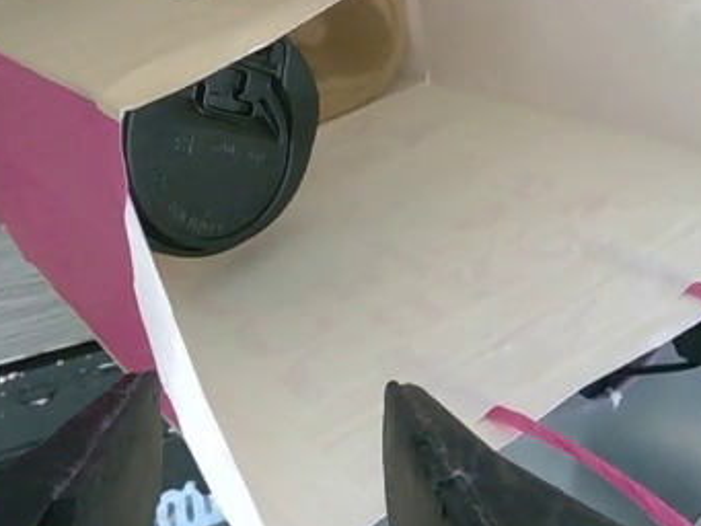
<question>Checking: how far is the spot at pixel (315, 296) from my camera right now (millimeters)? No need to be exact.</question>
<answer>approximately 294 mm</answer>
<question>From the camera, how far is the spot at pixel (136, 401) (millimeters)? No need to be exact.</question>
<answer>approximately 127 mm</answer>
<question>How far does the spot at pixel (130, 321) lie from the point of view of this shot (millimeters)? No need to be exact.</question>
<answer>approximately 186 mm</answer>
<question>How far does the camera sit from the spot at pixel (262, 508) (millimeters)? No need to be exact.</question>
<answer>approximately 208 mm</answer>
